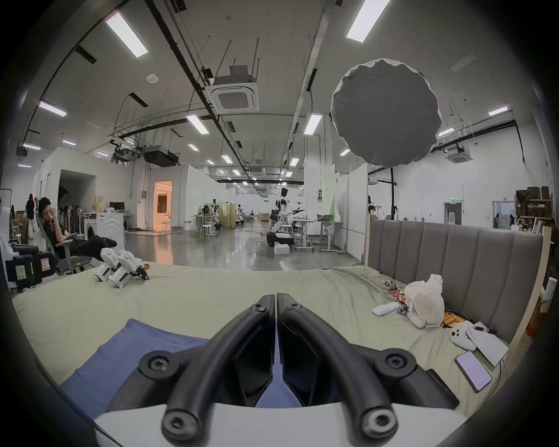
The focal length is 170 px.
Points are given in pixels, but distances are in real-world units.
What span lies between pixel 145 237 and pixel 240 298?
5969 mm

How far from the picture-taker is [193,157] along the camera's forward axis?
22.846 ft

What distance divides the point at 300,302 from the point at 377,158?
3.796 ft

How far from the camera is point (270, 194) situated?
7473mm

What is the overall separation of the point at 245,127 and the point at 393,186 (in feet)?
22.957

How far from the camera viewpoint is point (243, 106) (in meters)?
3.035

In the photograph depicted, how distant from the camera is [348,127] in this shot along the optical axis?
1023 millimetres

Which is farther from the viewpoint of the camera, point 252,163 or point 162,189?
point 252,163

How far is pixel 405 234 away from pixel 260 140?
26.440 ft

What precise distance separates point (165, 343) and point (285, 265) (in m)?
2.581

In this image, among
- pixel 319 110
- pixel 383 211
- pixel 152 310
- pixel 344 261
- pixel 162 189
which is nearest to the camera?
pixel 152 310

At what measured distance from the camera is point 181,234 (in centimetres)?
563.8

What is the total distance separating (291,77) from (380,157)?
476.6 cm

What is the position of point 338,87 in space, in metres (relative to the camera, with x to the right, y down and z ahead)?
(0.410, -0.947, 0.846)

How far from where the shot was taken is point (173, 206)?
624.2cm

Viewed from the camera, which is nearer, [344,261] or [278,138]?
[344,261]

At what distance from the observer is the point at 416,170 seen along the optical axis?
222.80 inches

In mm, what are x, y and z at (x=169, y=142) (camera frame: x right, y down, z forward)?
(-4835, -3573, 5599)

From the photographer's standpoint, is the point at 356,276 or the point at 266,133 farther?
the point at 266,133

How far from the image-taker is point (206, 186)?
730.3cm

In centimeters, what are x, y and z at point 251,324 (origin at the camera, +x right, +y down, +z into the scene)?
(-1.4, 4.9, 7.1)

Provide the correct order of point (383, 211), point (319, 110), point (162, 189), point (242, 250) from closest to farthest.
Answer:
point (242, 250), point (319, 110), point (162, 189), point (383, 211)

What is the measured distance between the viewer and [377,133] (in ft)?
3.106
